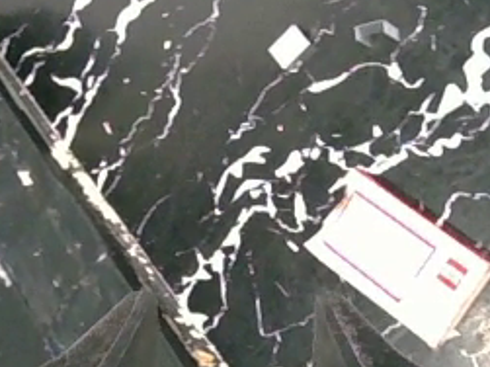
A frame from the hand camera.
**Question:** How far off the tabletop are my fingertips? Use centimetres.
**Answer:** Roughly 17.4 cm

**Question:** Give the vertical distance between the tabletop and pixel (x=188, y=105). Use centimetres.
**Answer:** Roughly 0.0 cm

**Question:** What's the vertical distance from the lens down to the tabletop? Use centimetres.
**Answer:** Roughly 30.0 cm

